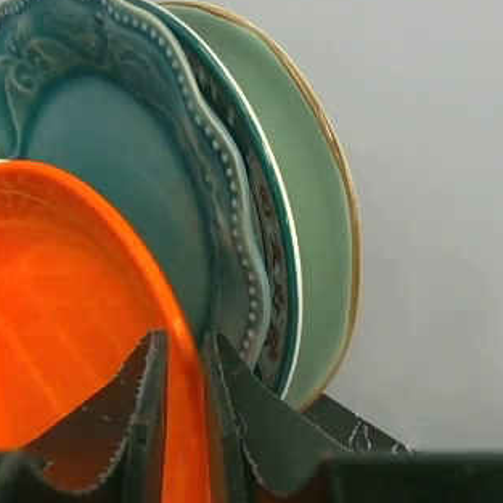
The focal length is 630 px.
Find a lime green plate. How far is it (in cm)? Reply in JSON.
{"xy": [307, 153], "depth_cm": 20.9}
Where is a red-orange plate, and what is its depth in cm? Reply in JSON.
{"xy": [44, 286], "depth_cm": 19.7}
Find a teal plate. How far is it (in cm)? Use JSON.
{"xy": [82, 85], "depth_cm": 24.9}
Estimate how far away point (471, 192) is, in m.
0.463
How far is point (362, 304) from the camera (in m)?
0.559
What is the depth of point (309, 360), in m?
0.219
